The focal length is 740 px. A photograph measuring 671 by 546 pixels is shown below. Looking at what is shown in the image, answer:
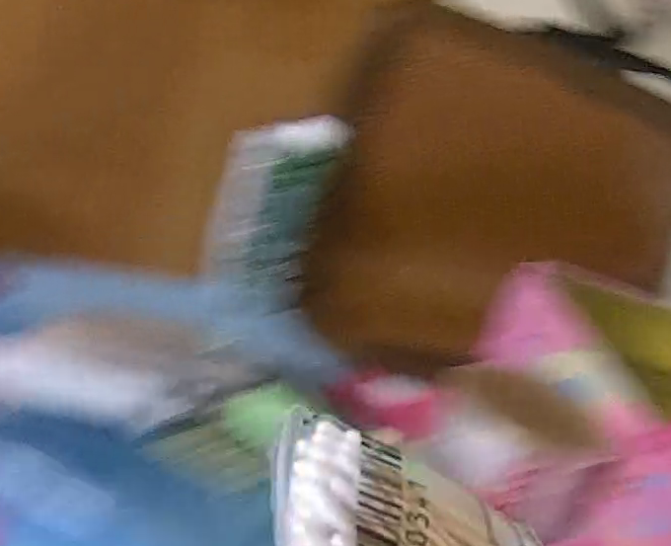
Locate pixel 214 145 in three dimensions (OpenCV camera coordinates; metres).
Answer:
(-0.086, -0.092, 0.512)

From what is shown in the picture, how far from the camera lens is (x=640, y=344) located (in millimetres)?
538

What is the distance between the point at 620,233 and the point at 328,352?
0.316 m

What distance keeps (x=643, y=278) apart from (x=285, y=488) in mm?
578

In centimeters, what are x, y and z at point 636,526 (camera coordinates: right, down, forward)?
(13.7, 11.2, 29.7)

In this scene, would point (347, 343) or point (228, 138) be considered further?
point (228, 138)

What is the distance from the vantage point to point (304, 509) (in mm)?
141

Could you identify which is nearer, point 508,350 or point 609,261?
point 508,350

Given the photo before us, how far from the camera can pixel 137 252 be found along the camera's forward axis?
0.522 meters

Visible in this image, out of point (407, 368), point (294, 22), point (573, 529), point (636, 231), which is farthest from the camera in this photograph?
point (636, 231)

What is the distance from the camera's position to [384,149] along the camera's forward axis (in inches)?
20.84

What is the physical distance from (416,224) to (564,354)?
0.191 meters

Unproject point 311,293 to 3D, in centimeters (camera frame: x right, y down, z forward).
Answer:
(-1.7, 1.5, 52.5)

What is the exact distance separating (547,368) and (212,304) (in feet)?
0.700

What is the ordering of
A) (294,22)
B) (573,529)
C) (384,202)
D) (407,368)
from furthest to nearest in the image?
(384,202) → (294,22) → (407,368) → (573,529)

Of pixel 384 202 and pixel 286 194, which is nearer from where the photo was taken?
pixel 286 194

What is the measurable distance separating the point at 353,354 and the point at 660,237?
0.349m

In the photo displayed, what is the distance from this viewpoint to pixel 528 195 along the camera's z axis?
22.46 inches

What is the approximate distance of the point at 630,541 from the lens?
0.298 meters

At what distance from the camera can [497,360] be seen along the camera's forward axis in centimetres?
48.3

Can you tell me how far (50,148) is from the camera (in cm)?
47.6

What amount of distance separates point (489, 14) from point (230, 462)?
0.405 meters

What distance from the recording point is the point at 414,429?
379 millimetres
